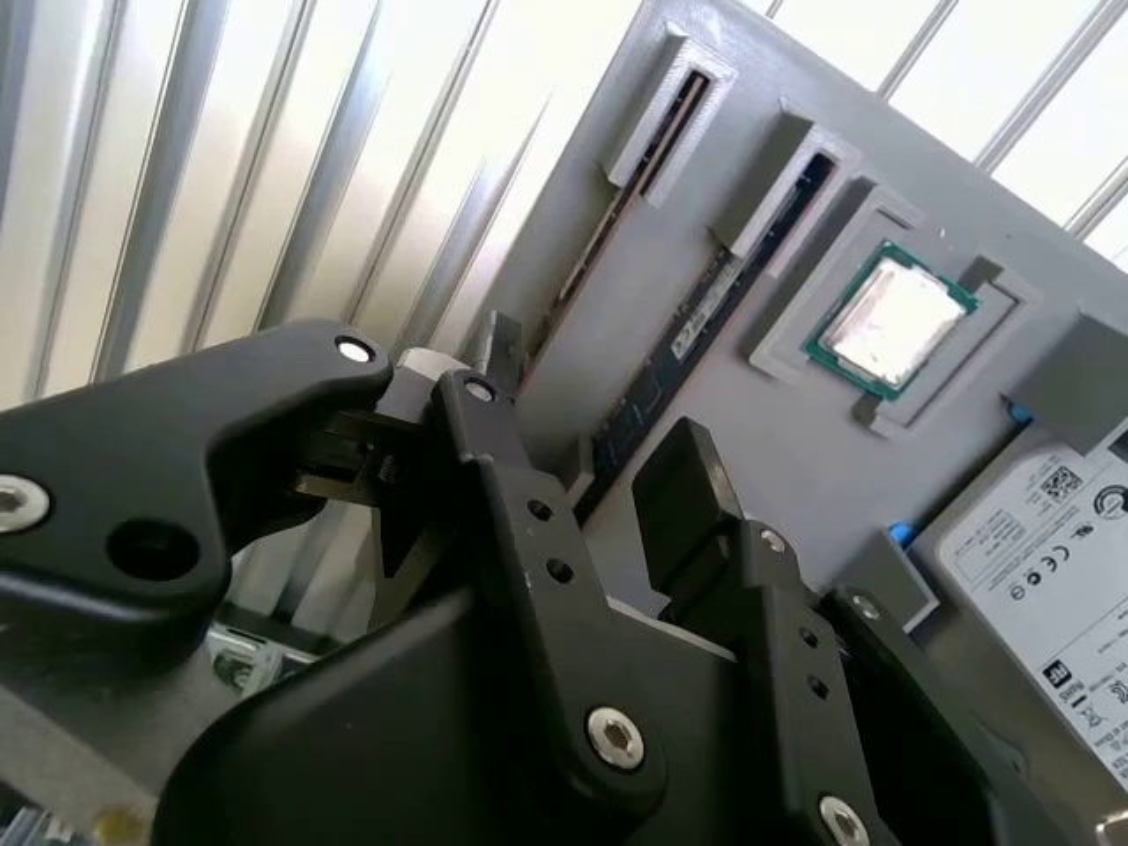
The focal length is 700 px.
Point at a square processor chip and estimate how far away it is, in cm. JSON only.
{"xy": [899, 309], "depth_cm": 19.5}
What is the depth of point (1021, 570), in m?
0.21
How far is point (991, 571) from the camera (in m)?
0.21
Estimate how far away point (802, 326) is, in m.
0.20
